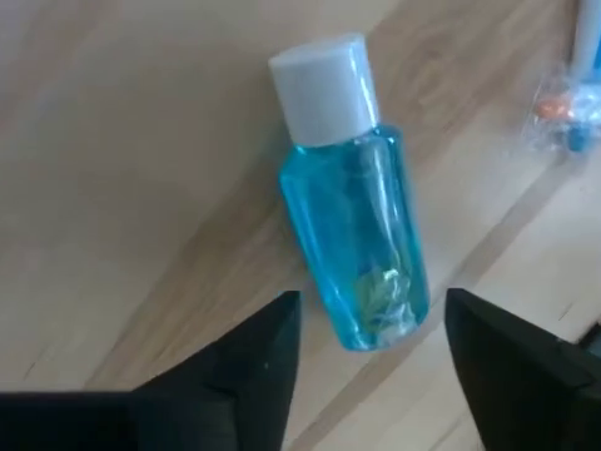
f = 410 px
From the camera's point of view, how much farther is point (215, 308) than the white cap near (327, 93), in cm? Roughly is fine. 3
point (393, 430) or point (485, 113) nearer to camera point (485, 113)
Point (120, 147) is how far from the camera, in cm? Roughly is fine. 10
